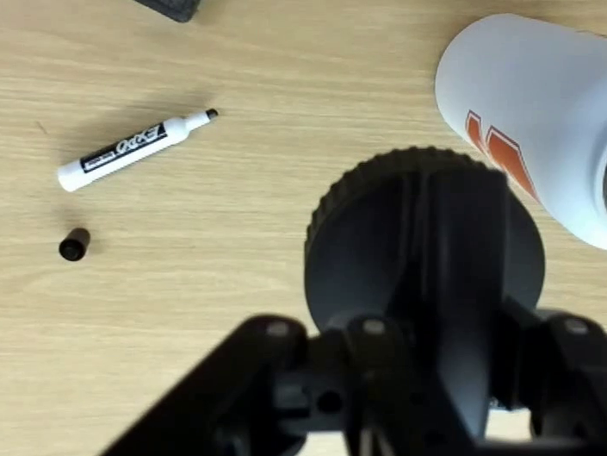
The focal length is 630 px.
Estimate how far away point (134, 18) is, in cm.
41.8
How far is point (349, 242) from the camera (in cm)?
16.8
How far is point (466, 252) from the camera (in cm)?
13.7
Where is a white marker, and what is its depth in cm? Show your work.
Position in the image: (138, 146)
Opposite edges: (59, 182), (216, 110)
Size in the image = √((216 - 59)² + (182 - 110)²) = 173 px
True size ≈ 11.9 cm
Distance = focal length × true size / size in the image = 630 × 11.9 / 173 = 43.3 cm
